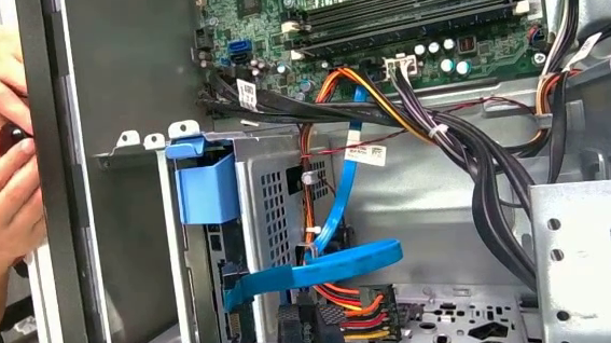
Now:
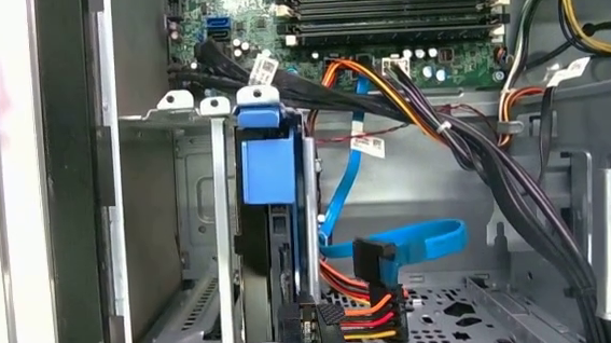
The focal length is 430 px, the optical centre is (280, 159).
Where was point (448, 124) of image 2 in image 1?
[443, 127]
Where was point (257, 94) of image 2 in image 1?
[183, 128]
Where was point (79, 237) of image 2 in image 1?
[65, 251]
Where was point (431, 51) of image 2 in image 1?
[447, 42]
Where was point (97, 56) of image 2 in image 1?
[68, 110]
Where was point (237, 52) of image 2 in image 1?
[255, 71]
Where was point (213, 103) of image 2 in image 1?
[153, 138]
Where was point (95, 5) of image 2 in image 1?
[63, 71]
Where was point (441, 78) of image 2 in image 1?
[463, 70]
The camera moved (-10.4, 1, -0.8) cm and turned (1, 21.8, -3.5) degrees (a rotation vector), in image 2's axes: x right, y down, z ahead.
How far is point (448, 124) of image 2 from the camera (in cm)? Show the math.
Match in image 1: (443, 127)
Lens distortion: small
Without the rotation = (443, 127) rotated by (-1, -21.8, 3.5) degrees = (274, 141)
Disparity in x = 274 - 448 = -174 px
Pixels from centre = 274 - 280 = -6 px
Depth = (focal length * move right - pixels from centre * move ahead) / disparity = (430 * (-10.4) - (-6) * (-0.8)) / (-174) = (-4472 - 4.8) / (-174) = -4476.8 / (-174) = 25.7 cm
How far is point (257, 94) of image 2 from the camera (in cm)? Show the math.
Match in image 1: (183, 128)
Lens distortion: small
Without the rotation = (183, 128) rotated by (-1, -21.8, 3.5) degrees = (-13, 118)
Disparity in x = -13 - 257 = -270 px
Pixels from centre = -13 - 280 = -293 px
Depth = (focal length * move right - pixels from centre * move ahead) / disparity = (430 * (-10.4) - (-293) * (-0.8)) / (-270) = (-4472 - 234.4) / (-270) = -4706.4 / (-270) = 17.4 cm
